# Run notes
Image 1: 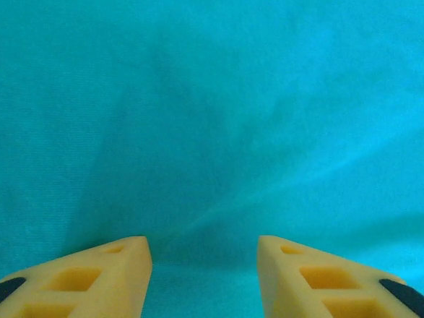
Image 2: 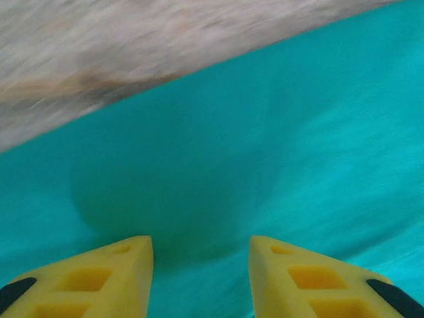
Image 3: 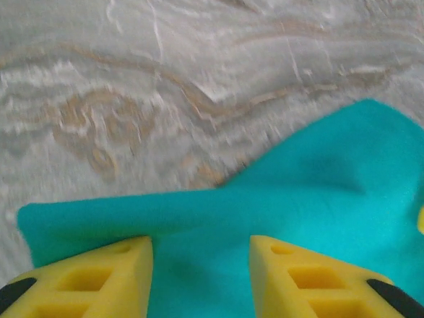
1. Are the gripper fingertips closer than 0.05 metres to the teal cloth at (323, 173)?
No.
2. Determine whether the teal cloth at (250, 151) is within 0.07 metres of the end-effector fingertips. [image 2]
Yes.
